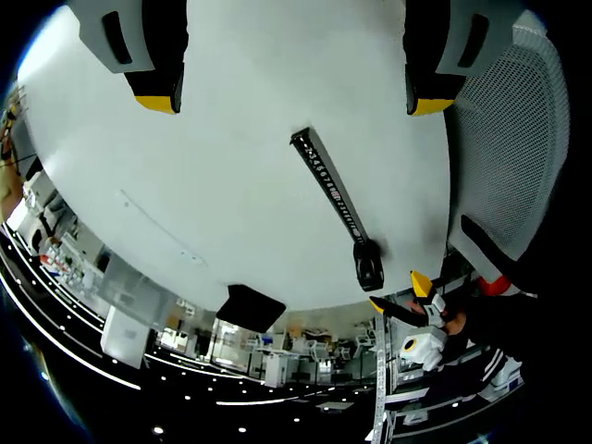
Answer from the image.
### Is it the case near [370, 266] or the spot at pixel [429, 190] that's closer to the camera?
spot at pixel [429, 190]

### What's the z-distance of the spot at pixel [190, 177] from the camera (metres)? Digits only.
0.270

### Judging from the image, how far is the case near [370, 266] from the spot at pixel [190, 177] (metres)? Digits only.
0.345

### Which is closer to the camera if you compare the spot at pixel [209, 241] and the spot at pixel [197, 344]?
spot at pixel [209, 241]

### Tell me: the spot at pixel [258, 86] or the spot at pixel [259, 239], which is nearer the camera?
spot at pixel [258, 86]

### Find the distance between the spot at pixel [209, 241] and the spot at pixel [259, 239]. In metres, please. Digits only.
0.114

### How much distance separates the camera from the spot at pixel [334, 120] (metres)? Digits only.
0.201

